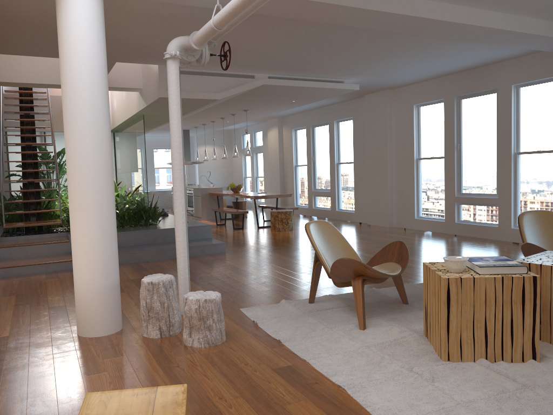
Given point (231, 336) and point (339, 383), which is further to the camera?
point (231, 336)

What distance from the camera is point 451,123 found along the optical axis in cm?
812

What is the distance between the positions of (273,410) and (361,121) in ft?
28.5

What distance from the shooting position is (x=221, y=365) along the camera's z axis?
294 cm

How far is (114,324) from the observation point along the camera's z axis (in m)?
3.61

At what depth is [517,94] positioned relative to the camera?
7.10 m

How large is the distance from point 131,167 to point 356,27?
611 centimetres

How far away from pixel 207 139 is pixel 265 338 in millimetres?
13972

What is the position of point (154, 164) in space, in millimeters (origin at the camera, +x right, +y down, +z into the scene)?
(-4245, -1509, 16619)

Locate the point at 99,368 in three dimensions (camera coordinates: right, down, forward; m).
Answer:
(-1.09, 0.99, 2.94)

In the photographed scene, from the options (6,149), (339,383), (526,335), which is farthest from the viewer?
(6,149)

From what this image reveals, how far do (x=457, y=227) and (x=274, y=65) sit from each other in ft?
13.5

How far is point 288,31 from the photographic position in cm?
527

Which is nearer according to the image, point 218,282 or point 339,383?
point 339,383

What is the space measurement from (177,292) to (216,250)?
2283 millimetres

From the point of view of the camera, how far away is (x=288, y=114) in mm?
12803

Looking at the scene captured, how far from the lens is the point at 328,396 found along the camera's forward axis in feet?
8.12

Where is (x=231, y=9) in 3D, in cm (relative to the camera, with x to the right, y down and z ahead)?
(-29, -129, 311)

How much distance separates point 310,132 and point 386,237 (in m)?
4.88

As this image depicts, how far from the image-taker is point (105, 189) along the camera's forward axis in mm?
3521

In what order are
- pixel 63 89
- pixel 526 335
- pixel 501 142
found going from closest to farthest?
1. pixel 526 335
2. pixel 63 89
3. pixel 501 142

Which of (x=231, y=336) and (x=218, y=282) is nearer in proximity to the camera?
(x=231, y=336)

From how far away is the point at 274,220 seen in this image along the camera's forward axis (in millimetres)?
9474
